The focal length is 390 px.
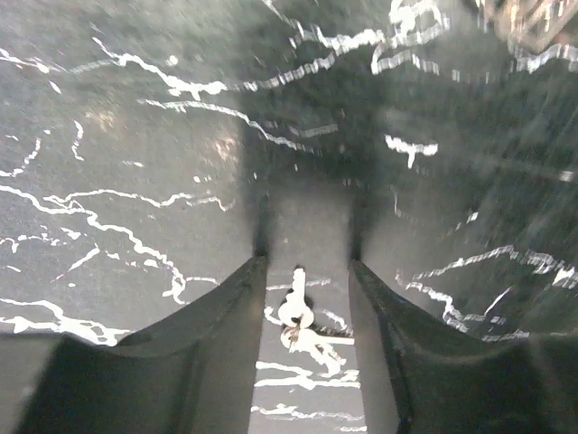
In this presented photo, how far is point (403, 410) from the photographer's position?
0.061 metres

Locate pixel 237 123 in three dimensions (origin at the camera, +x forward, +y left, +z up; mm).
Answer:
(116, 15, 27)

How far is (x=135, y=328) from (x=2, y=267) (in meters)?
0.057

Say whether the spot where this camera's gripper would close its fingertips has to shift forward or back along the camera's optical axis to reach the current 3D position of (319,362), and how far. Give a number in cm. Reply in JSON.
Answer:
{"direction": "forward", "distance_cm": 4.0}

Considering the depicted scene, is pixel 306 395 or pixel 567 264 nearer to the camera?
pixel 567 264

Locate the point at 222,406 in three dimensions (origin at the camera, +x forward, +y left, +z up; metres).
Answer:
(0.080, 0.014, -0.039)

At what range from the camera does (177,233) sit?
14.4 centimetres

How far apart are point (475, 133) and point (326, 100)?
0.149 ft

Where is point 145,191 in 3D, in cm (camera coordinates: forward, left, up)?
(13.3, 4.8, 0.9)

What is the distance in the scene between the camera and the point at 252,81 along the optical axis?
0.109m

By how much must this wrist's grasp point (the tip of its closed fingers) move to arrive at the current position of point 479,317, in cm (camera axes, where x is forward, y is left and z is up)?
(1.4, -7.6, -2.4)

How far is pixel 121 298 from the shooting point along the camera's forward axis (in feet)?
0.551

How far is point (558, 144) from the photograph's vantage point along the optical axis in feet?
0.370

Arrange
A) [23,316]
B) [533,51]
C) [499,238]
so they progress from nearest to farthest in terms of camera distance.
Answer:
1. [533,51]
2. [499,238]
3. [23,316]

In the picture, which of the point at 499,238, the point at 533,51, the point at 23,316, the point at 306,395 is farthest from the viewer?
the point at 306,395

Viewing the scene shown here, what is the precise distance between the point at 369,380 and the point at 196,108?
0.087 meters

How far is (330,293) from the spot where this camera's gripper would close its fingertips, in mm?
19

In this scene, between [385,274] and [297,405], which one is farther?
[297,405]

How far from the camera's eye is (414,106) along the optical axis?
0.109m

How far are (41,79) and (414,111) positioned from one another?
105mm

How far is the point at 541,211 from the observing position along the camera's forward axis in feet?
0.419

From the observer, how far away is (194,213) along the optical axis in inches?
5.43

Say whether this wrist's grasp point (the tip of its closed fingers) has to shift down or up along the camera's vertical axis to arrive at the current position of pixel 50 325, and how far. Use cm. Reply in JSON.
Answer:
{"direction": "down", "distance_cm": 3.1}

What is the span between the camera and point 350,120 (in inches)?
4.46

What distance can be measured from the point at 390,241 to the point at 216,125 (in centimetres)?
7.2

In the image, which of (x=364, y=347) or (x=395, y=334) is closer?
(x=395, y=334)

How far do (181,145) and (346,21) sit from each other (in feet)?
0.196
